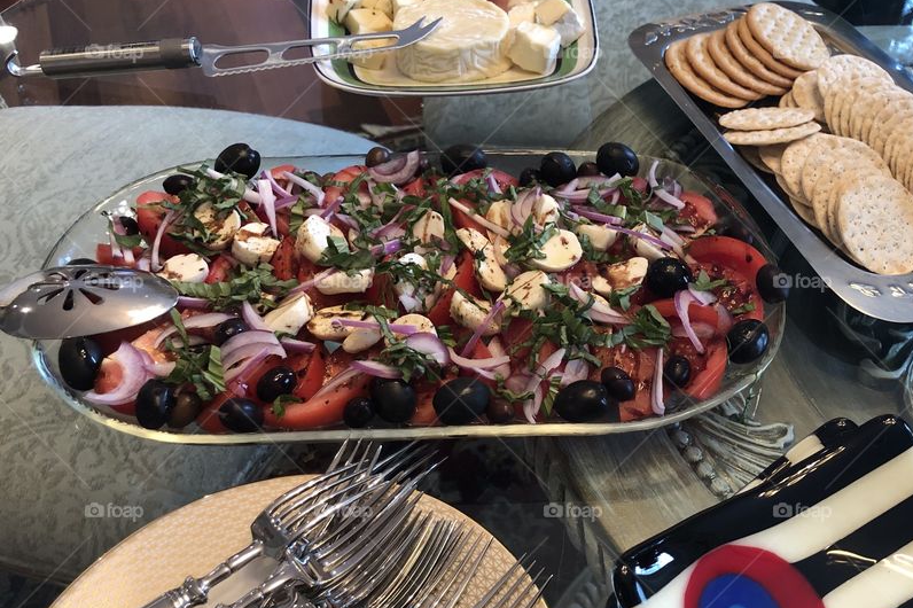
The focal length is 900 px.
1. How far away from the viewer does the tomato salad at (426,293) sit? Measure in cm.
Measured from the camera, the tomato salad at (426,293) is 47.5 cm away.
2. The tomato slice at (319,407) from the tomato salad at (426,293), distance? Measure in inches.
The Euclidean distance from the tomato slice at (319,407) to the tomato salad at (426,293) measures 3.3 in.
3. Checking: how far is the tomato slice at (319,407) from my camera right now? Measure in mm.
The estimated depth of the tomato slice at (319,407) from the camera is 436 mm.
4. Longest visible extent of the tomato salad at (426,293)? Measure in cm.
At full length, the tomato salad at (426,293) measures close to 38.4 cm.
